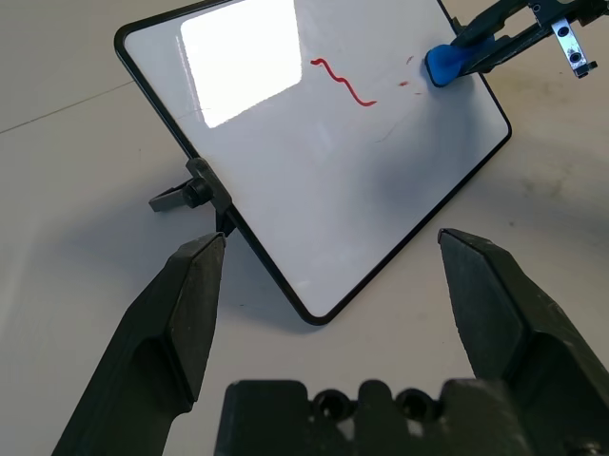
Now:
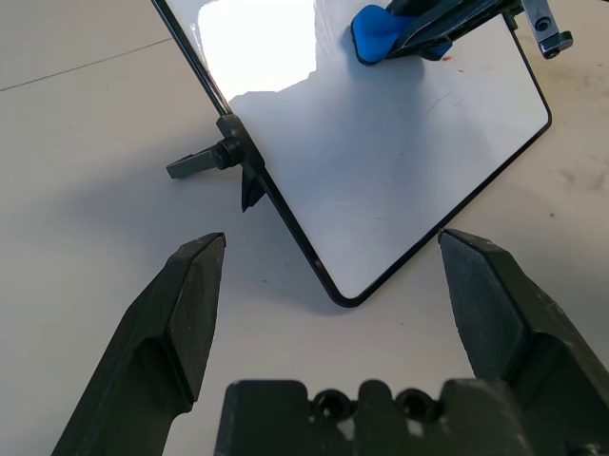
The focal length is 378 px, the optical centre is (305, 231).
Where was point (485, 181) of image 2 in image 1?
[448, 196]
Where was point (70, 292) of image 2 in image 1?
[64, 326]
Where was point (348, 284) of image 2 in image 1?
[316, 304]
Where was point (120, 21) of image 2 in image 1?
[102, 58]
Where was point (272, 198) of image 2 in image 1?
[242, 231]
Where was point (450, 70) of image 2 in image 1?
[407, 95]
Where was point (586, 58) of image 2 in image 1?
[546, 67]
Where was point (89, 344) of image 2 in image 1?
[83, 374]
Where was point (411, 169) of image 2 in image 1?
[373, 192]
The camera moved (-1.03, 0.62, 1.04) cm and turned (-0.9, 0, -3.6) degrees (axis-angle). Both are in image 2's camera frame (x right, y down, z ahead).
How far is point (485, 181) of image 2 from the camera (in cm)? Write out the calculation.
Same point in image 1: (448, 196)
Lens distortion: small
Corrected for the turn = (448, 196) rotated by (0.9, 0, 3.6) degrees = (450, 199)
Shift in x = 450 - 485 = -35 px
Pixels from centre = 450 - 305 = 145 px
Depth = (focal length · move right - pixels from centre · move ahead) / shift = (378 · (-1.03) - 145 · 1.04) / (-35) = (-389.34 - 150.8) / (-35) = -540.14 / (-35) = 15.4 cm
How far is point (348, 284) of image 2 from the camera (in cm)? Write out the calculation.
Same point in image 1: (316, 304)
Lens distortion: small
Corrected for the turn = (316, 304) rotated by (0.9, 0, 3.6) degrees = (312, 298)
Shift in x = 312 - 348 = -36 px
Pixels from centre = 312 - 305 = 7 px
Depth = (focal length · move right - pixels from centre · move ahead) / shift = (378 · (-1.03) - 7 · 1.04) / (-36) = (-389.34 - 7.28) / (-36) = -396.62 / (-36) = 11.0 cm
